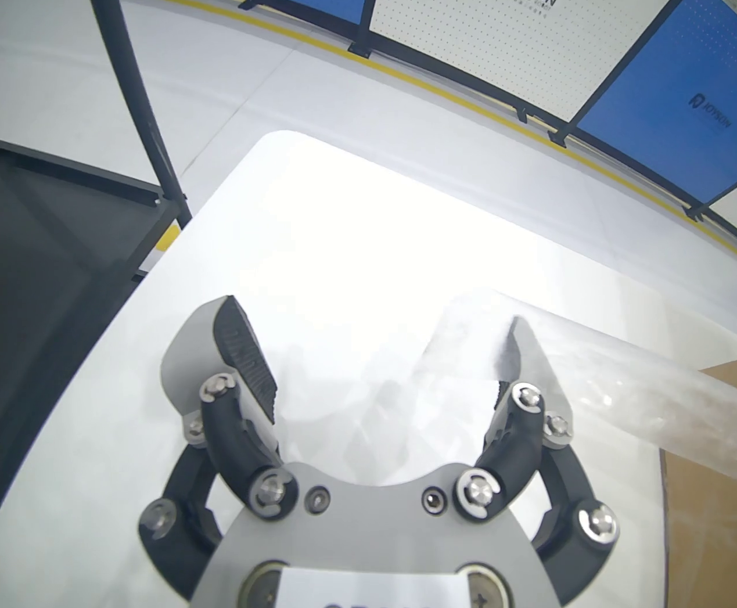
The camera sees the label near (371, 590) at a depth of 4.9 cm.
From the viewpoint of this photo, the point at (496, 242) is 27.7 cm away.
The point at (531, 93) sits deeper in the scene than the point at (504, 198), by 33.4 cm.
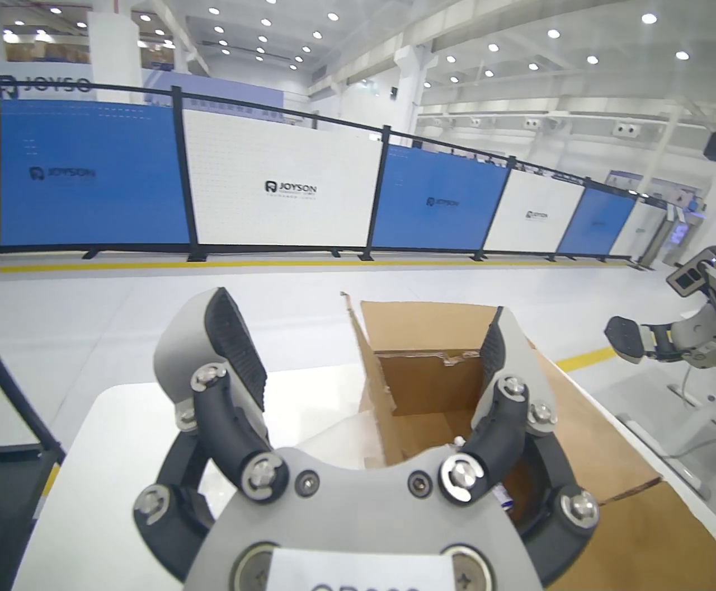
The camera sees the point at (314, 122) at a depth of 202.9 cm.
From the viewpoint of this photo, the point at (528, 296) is 265.7 cm away.
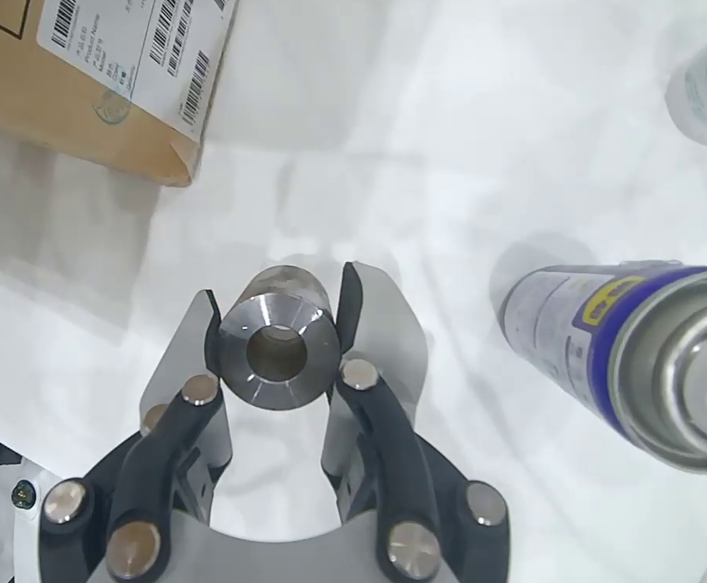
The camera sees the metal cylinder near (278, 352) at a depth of 9.7 cm.
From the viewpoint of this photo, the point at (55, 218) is 20.9 cm away.
